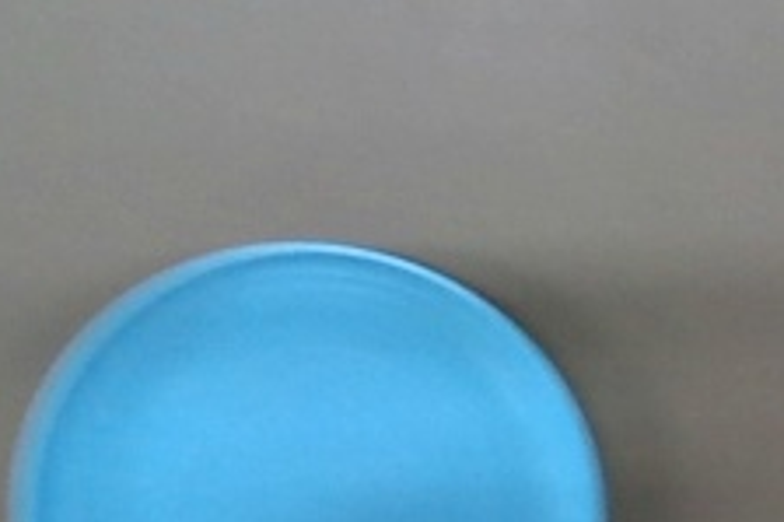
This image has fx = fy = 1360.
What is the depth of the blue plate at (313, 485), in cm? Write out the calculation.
True size ≈ 19.9 cm
Opposite edges: (12, 520), (603, 520)
Apparent size = 603 − 12 = 591 px
Depth = focal length × true size ÷ apparent size = 1360 × 19.9 ÷ 591 = 45.8 cm
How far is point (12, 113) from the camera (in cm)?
45.7
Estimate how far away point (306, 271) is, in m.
0.456
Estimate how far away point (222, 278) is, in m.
0.453
